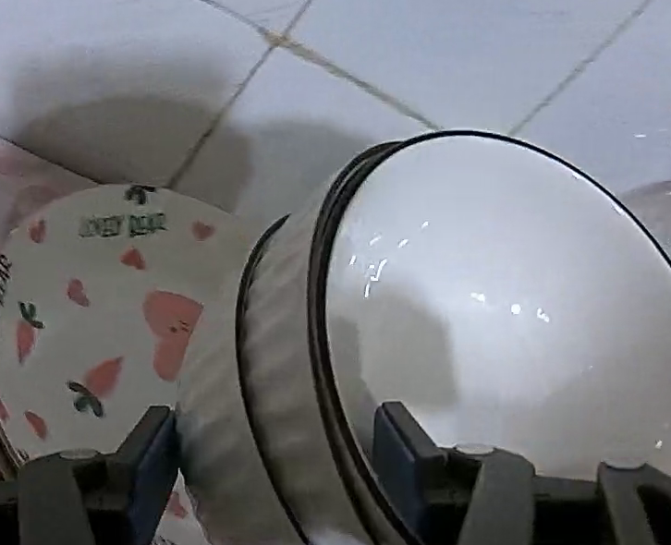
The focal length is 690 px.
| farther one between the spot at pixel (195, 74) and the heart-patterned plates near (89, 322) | spot at pixel (195, 74) |
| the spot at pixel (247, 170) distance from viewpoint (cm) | 40.3 |
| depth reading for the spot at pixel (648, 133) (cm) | 40.9 |
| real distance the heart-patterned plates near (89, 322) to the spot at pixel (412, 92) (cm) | 21.1 |
